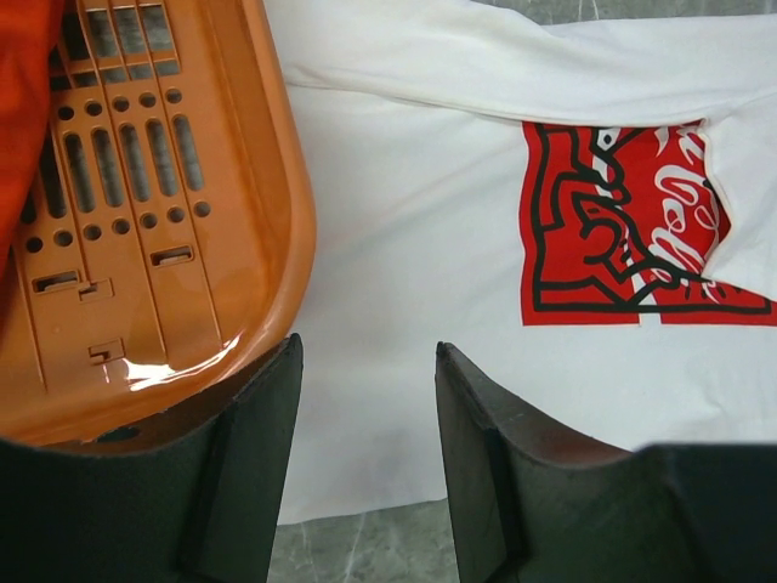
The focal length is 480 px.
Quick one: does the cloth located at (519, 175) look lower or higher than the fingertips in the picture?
In the picture, the cloth located at (519, 175) appears higher than the fingertips.

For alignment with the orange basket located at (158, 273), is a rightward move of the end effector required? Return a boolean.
false

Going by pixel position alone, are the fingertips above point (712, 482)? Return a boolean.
True.

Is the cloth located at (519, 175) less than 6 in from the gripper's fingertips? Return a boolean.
false

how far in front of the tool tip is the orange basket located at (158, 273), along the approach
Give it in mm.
113 mm from the fingertips.

